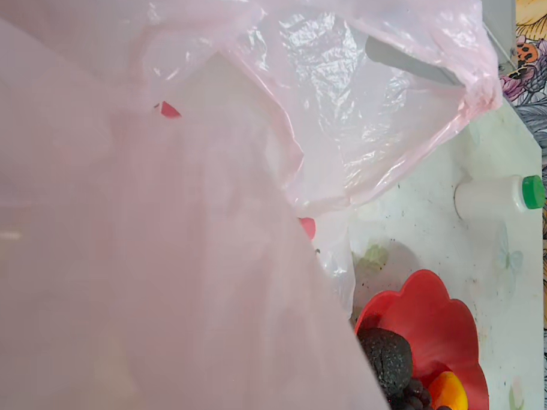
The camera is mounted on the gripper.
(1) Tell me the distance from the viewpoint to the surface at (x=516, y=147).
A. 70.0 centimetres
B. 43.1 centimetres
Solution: A.
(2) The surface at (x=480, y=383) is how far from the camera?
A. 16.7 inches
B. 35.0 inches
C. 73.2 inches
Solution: A.
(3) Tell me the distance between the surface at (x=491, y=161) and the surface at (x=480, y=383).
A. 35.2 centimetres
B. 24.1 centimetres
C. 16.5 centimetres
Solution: A.
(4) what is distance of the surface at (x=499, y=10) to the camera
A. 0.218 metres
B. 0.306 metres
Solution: B.
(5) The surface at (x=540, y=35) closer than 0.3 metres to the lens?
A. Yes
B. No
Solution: B.
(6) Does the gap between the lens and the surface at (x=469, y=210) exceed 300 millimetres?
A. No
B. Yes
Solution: B.
